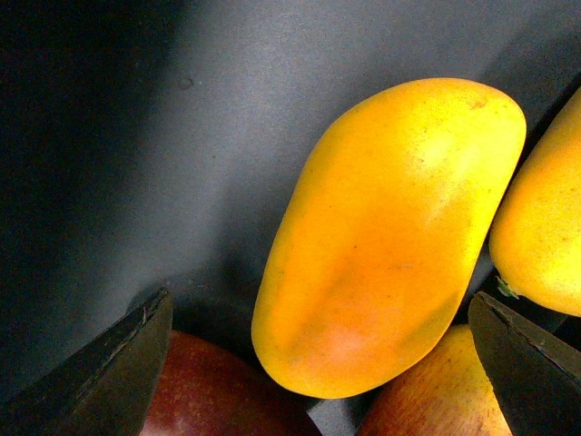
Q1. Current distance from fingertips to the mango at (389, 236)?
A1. 2.7 cm

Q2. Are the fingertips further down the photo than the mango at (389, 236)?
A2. yes

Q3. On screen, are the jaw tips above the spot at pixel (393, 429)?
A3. yes

